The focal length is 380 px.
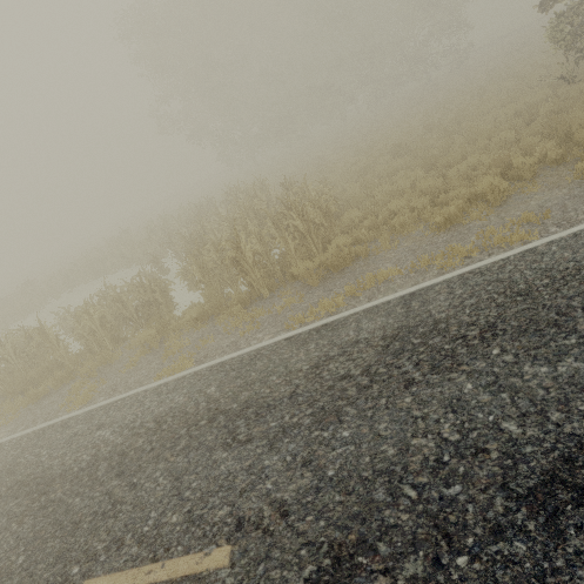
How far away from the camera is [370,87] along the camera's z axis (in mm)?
32732

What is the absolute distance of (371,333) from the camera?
5.70m

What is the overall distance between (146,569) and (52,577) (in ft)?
4.45

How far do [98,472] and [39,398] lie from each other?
576 cm

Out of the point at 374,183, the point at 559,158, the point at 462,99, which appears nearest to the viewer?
the point at 559,158

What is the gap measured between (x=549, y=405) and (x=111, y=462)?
18.7 ft

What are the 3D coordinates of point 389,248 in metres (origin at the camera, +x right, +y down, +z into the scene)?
(2.19, -1.00, 8.43)

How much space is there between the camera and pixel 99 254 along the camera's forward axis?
26.6 metres

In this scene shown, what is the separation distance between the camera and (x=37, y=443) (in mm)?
7488

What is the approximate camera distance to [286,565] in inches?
132

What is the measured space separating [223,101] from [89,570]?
3160cm

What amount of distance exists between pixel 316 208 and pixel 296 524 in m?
7.80

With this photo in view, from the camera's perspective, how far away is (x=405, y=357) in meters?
4.88

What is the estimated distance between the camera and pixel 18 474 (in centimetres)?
674

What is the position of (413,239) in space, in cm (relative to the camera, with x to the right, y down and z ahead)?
(268, -120, 833)

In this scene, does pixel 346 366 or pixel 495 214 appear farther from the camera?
pixel 495 214

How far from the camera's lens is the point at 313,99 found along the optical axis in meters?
32.4

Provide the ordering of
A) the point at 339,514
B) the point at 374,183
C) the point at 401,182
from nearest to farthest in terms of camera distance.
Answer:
the point at 339,514 < the point at 401,182 < the point at 374,183

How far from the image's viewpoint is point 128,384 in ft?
27.6

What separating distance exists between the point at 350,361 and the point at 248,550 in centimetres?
252

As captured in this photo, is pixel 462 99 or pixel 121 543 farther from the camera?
pixel 462 99

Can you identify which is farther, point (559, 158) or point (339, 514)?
point (559, 158)
